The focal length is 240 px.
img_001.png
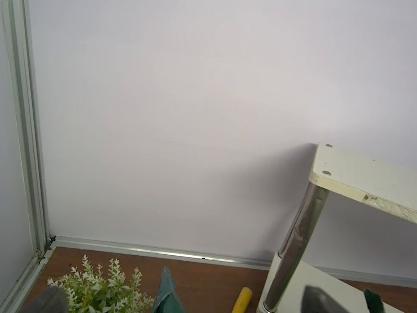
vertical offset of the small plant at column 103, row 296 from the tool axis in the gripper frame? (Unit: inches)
Down by 8.4 inches
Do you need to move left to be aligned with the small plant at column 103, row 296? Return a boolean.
True
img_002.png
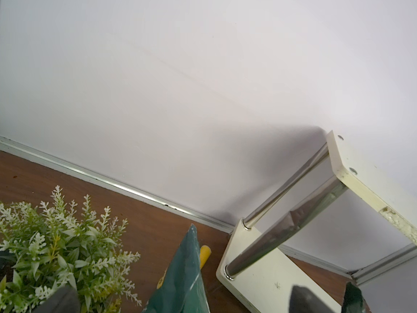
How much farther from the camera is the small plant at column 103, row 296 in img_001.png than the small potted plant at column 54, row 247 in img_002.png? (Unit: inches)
3.6 inches
